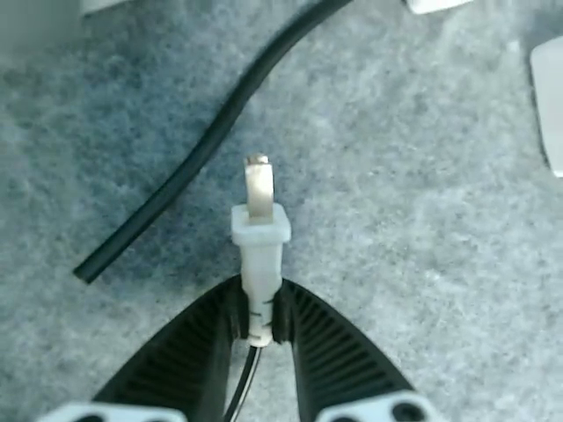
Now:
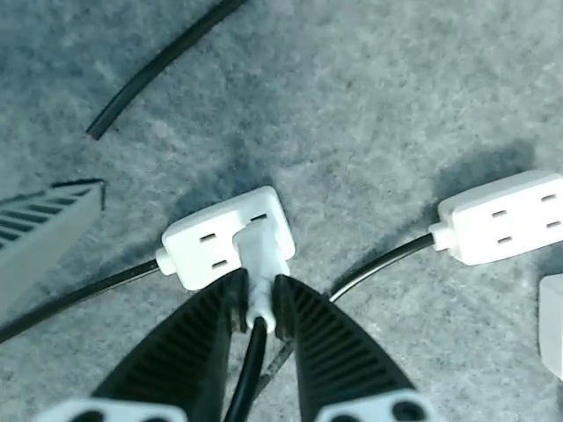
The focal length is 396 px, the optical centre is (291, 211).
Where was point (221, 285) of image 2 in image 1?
on the gripper
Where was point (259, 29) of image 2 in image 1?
out of view
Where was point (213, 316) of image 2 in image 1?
on the gripper
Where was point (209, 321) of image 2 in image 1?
on the gripper
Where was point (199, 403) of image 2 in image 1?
on the gripper
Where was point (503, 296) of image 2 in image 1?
[495, 74]
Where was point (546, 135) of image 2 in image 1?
out of view
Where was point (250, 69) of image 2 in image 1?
out of view
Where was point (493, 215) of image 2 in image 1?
out of view
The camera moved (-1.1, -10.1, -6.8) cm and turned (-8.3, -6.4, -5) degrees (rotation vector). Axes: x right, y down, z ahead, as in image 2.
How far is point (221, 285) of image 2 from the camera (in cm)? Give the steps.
Same point in image 1: it moves with the camera, so can't triangulate
Depth by eye ≈ 11.7 cm
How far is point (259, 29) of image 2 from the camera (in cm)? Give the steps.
Same point in image 1: out of view, so can't triangulate
Depth by eye ≈ 16.0 cm
